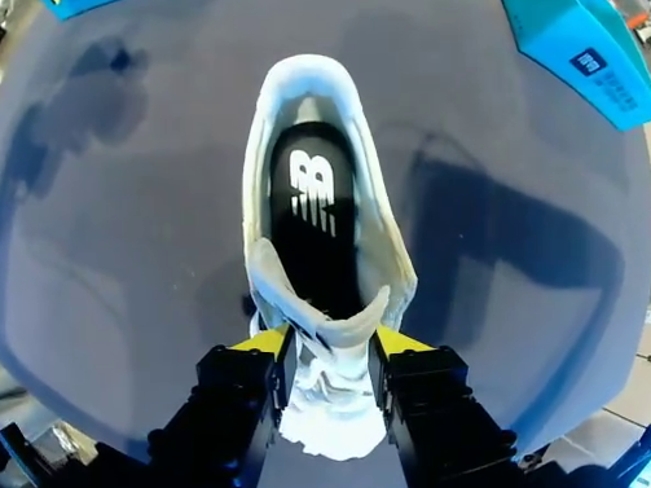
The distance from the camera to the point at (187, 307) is 21 centimetres.
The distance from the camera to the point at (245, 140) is 21 centimetres.
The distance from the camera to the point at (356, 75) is 22 centimetres.
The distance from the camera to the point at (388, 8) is 22 centimetres.
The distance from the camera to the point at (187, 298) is 21 centimetres.
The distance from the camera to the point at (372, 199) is 13 centimetres.
